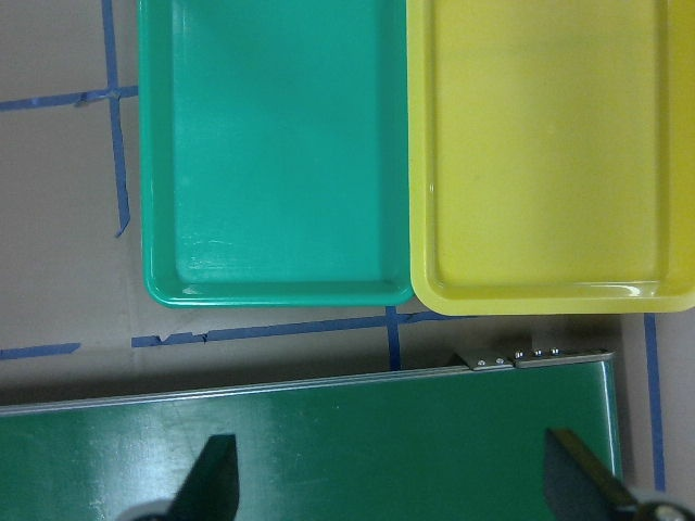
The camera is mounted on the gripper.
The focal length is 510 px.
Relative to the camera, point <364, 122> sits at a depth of 18.4 inches.
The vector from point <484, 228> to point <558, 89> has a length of 5.6 inches.
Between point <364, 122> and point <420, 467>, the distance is 11.9 inches.
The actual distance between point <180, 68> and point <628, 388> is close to 20.1 inches.
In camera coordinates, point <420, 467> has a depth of 16.0 inches.
